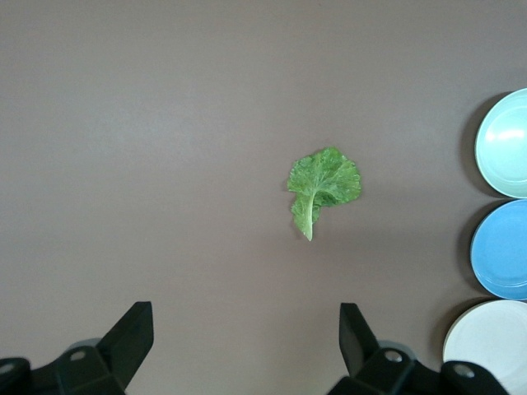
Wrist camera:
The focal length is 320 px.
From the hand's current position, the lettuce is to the right.
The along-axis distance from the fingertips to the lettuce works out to 43 cm.
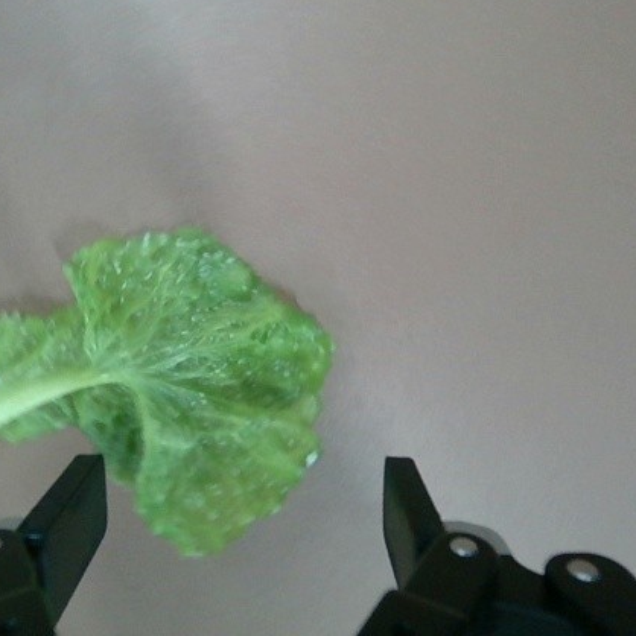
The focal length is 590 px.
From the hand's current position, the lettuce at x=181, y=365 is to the left.
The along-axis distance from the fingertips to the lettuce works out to 8 cm.
